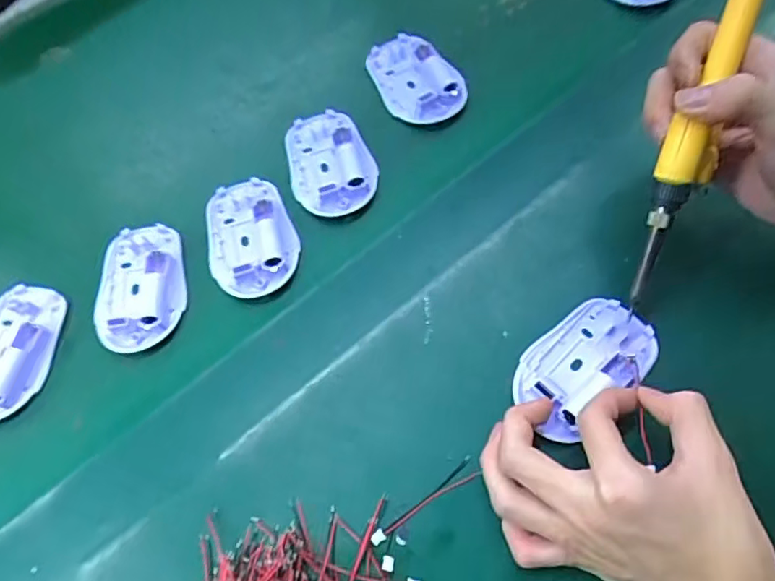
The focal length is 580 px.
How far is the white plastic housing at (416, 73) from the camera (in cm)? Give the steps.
Opposite edges: (398, 33), (443, 122)
True span ≈ 7.7 cm
Span in the image = √((443 - 398)² + (122 - 33)²) = 100 px
Distance from the camera = focal length · true span / span in the image = 580 · 7.7 / 100 = 44.7 cm
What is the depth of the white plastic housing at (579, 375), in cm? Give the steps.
Opposite edges: (536, 432), (647, 323)
True span ≈ 9.3 cm
Span in the image = √((647 - 536)² + (432 - 323)²) = 156 px
Distance from the camera = focal length · true span / span in the image = 580 · 9.3 / 156 = 34.6 cm
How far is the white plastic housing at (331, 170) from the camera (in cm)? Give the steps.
Opposite edges: (331, 109), (331, 218)
True span ≈ 8.1 cm
Span in the image = 218 - 109 = 109 px
Distance from the camera = focal length · true span / span in the image = 580 · 8.1 / 109 = 43.1 cm
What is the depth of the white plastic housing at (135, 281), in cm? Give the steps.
Opposite edges: (140, 227), (140, 352)
True span ≈ 8.7 cm
Span in the image = 352 - 227 = 125 px
Distance from the camera = focal length · true span / span in the image = 580 · 8.7 / 125 = 40.4 cm
